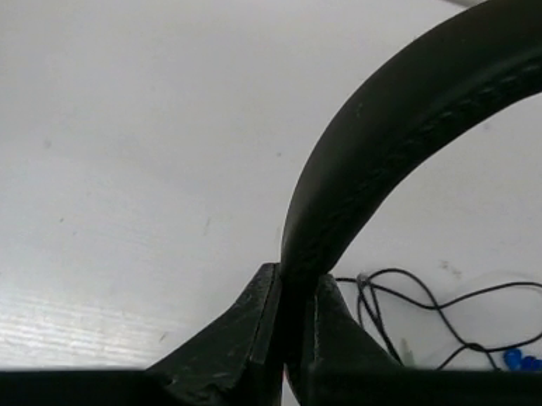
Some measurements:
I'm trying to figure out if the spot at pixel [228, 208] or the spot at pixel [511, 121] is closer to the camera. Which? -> spot at pixel [228, 208]
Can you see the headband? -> yes
